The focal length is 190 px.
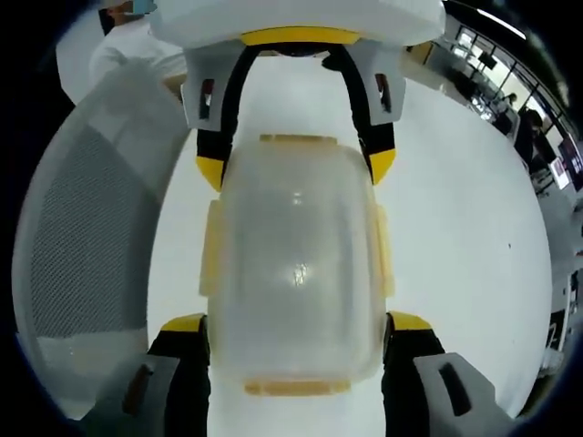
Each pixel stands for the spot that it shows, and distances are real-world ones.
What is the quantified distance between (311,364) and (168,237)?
0.631ft

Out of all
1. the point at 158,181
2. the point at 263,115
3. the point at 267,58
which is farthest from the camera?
the point at 267,58

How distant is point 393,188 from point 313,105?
0.599 feet

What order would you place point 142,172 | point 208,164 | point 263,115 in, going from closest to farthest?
1. point 208,164
2. point 142,172
3. point 263,115

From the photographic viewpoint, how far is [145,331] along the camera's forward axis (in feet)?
0.527

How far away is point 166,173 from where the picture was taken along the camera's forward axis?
0.225m

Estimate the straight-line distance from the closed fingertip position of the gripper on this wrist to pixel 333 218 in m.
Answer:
0.061

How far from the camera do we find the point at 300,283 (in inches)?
4.51

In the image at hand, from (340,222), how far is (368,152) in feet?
0.170

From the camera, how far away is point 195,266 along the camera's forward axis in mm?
177

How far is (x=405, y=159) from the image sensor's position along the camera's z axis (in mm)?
239

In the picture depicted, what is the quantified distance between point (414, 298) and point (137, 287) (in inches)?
12.92

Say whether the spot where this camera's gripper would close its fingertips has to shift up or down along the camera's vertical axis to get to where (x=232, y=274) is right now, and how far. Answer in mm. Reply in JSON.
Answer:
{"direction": "up", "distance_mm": 23}

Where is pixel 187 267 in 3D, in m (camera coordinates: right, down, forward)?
(-0.112, 0.046, 0.176)

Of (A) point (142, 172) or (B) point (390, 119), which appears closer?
(B) point (390, 119)

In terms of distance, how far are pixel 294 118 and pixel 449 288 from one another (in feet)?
1.037

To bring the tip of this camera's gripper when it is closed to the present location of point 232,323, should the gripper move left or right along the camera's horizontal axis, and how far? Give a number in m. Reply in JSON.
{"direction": "left", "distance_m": 0.050}

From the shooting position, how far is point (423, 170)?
23.5 centimetres

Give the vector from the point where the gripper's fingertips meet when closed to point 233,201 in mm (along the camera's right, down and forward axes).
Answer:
(-53, -71, 1)

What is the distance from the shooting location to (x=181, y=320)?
81 mm

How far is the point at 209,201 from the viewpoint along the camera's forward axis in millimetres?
202

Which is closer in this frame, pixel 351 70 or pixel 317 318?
pixel 351 70

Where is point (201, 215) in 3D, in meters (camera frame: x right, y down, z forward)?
(-0.103, -0.009, 0.196)

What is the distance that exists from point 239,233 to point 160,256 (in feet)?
0.431

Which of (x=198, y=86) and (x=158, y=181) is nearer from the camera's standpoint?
(x=198, y=86)

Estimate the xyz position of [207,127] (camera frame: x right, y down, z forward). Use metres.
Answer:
(-0.056, -0.062, 0.105)

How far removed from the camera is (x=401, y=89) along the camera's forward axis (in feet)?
0.245
